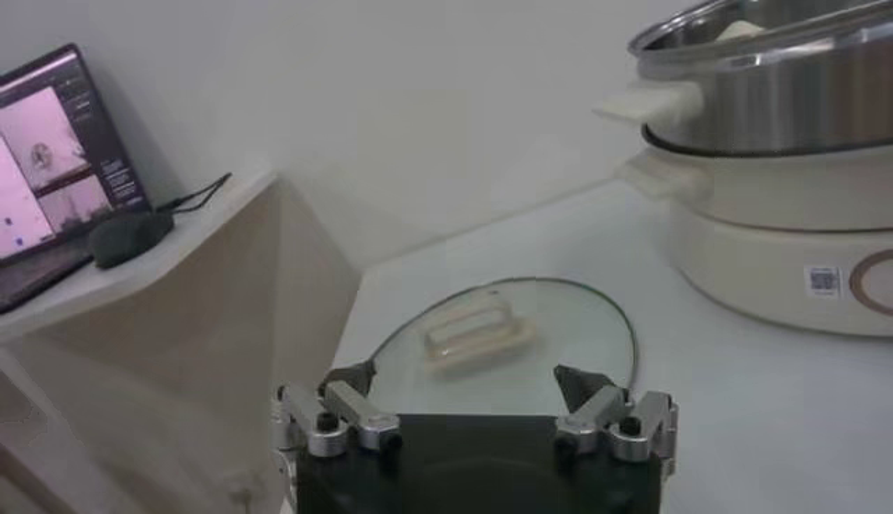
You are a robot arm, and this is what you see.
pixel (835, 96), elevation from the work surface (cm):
18.4
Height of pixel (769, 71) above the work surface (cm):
20.3
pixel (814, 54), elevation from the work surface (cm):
20.8
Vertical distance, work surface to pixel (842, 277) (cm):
6.2
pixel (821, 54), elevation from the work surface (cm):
20.7
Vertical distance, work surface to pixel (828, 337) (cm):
0.0
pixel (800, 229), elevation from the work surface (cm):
9.5
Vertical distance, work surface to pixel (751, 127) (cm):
16.9
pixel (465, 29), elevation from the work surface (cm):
27.0
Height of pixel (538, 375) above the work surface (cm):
0.0
